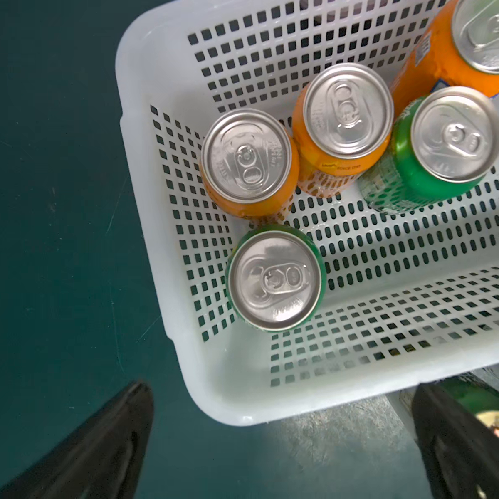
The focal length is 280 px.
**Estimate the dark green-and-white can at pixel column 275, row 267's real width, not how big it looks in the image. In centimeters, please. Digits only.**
5.7

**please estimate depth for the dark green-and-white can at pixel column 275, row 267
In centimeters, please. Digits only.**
16.5

